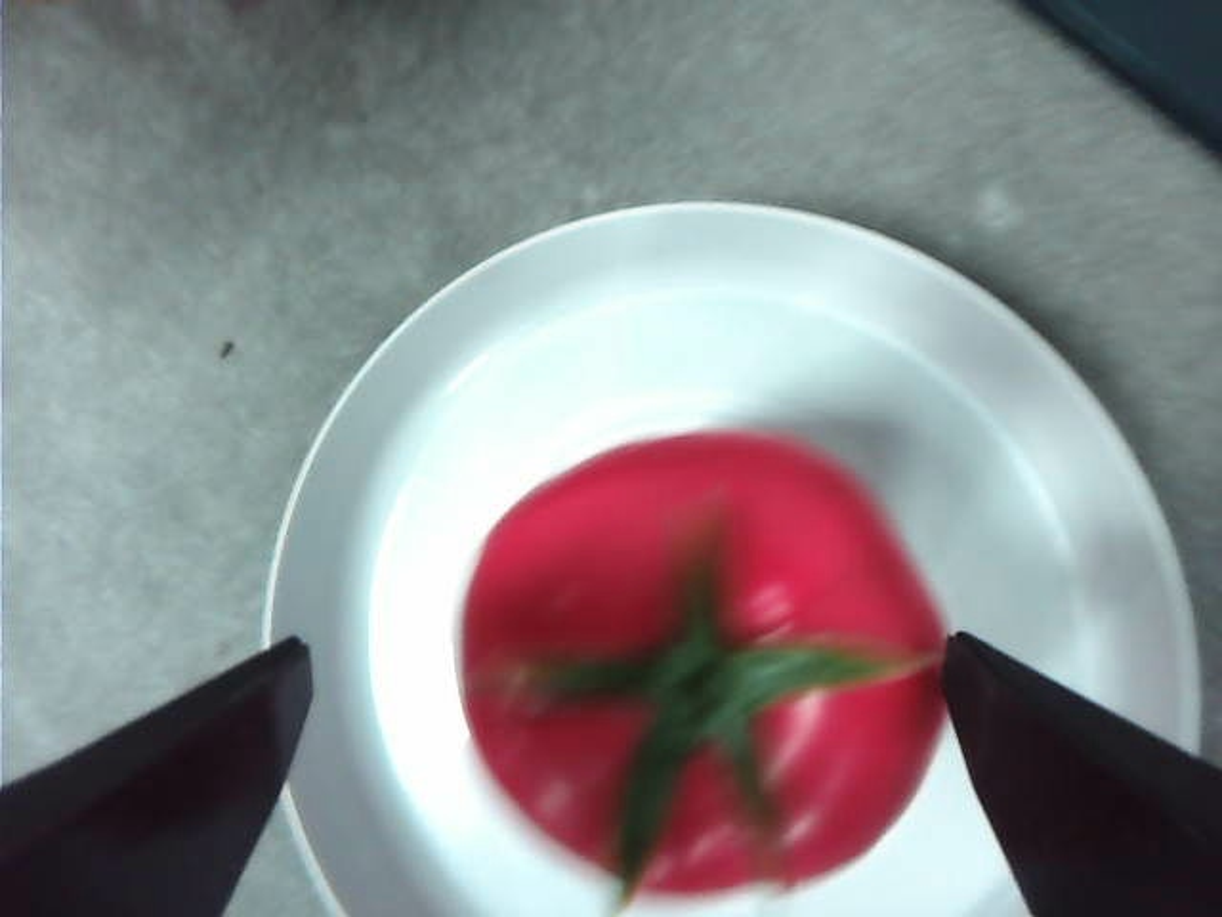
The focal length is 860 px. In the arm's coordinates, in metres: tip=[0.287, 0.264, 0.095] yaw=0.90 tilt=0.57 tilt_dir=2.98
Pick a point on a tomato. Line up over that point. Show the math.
Tomato: pixel (701, 658)
Going straight down, the gripper lands at: (638, 660)
Error right in the picture: about 0.009 m
Error up in the picture: about 0.000 m
Picture right, in the arm's axes = (cos(yaw), sin(yaw)) = (cos(0.90), sin(0.90)) = (0.622, 0.783)
Picture up, in the arm's axes = (-sin(yaw), cos(yaw)) = (-0.783, 0.622)
Move = error right * picture right + error up * picture up = 0.009 * (0.622, 0.783) + 0.000 * (-0.783, 0.622) = (0.006, 0.007) m
New position = tip + move = (0.287, 0.264) + (0.006, 0.007) = (0.293, 0.271) m
Length of the move = sqrt(0.006^2 + 0.007^2) = 0.009 m
Lined up to begin with (within 0.02 m)? 0.009 < 0.02, so yes
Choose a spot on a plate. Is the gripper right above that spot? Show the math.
Plate: pixel (478, 381)
Going straight down, the gripper lands at: (638, 660)
Error right in the picture: about -0.055 m
Error up in the picture: about 0.055 m
Picture right, in the arm's axes = (cos(yaw), sin(yaw)) = (cos(0.90), sin(0.90)) = (0.622, 0.783)
Picture up, in the arm's axes = (-sin(yaw), cos(yaw)) = (-0.783, 0.622)
Move = error right * picture right + error up * picture up = -0.055 * (0.622, 0.783) + 0.055 * (-0.783, 0.622) = (-0.077, -0.009) m
New position = tip + move = (0.287, 0.264) + (-0.077, -0.009) = (0.210, 0.255) m
Length of the move = sqrt((-0.077)^2 + (-0.009)^2) = 0.078 m
Lined up (within 0.02 m)? 0.078 >= 0.02, so no
